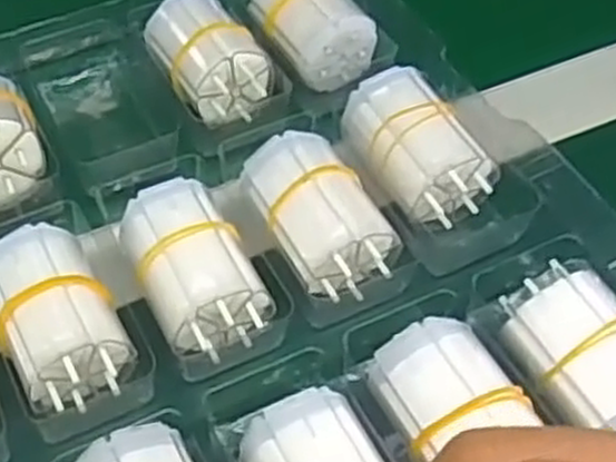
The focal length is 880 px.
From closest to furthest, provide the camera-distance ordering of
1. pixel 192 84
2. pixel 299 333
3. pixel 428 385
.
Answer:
pixel 428 385
pixel 299 333
pixel 192 84

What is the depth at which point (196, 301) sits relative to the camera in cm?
29.3

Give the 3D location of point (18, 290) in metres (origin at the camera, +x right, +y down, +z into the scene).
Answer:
(-0.098, 0.020, 0.288)

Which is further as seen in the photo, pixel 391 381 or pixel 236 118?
pixel 236 118

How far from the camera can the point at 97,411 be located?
0.30 meters

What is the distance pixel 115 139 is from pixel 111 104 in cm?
2.9

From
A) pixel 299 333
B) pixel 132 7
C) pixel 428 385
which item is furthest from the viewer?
pixel 132 7

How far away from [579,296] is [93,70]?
0.24 meters

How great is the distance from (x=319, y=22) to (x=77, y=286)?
17.1cm

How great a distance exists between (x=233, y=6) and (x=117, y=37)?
57 mm

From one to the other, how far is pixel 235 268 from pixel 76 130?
139 millimetres

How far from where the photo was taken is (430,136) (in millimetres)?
343

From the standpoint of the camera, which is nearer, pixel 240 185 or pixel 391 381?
pixel 391 381

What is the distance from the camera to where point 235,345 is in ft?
1.04

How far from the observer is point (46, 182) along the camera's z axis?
1.130 feet

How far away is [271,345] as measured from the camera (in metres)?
0.32

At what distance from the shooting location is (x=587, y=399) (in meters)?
0.29

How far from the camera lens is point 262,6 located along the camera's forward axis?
0.41 metres

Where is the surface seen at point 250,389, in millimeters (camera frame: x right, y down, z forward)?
(-21, 57, 315)

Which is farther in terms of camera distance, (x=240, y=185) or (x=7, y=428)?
(x=240, y=185)

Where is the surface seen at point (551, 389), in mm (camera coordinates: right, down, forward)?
(79, 52, 301)

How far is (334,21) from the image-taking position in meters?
0.39

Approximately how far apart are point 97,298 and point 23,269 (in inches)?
1.07
